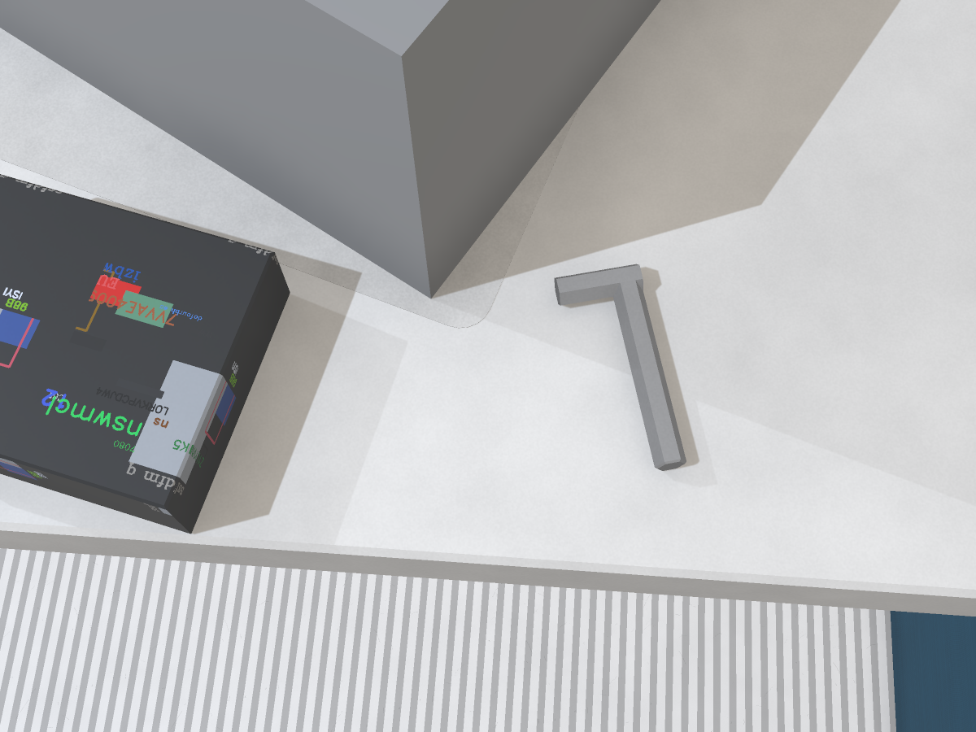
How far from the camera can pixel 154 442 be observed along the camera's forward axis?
311 mm

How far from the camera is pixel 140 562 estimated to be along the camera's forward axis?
128.2cm

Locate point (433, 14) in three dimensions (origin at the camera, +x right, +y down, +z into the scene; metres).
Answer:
(-0.011, -0.073, 0.249)

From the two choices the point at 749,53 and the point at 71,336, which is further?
the point at 749,53

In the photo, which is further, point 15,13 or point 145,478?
point 15,13

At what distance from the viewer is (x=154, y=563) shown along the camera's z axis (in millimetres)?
1282

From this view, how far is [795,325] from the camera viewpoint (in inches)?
13.90

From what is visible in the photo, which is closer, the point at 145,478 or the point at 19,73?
the point at 145,478

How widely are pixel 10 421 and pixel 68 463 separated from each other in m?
0.020

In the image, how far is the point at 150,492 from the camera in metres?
0.306

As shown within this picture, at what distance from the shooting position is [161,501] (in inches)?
12.03

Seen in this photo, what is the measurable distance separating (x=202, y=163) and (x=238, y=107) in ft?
0.183

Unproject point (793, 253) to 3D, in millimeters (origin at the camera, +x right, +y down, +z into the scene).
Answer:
(93, -34, 362)

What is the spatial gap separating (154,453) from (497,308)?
0.108 meters

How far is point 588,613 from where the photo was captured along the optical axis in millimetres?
1260

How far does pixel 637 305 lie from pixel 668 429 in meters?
0.039

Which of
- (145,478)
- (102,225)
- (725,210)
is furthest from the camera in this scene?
(725,210)

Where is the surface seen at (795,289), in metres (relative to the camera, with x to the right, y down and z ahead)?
(0.092, -0.023, 0.357)

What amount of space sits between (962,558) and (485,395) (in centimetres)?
13.9

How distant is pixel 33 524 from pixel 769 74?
10.36 inches

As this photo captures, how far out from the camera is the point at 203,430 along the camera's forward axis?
12.45 inches

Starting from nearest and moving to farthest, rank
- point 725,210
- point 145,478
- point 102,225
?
point 145,478 → point 102,225 → point 725,210

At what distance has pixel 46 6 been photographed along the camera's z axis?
0.349 m
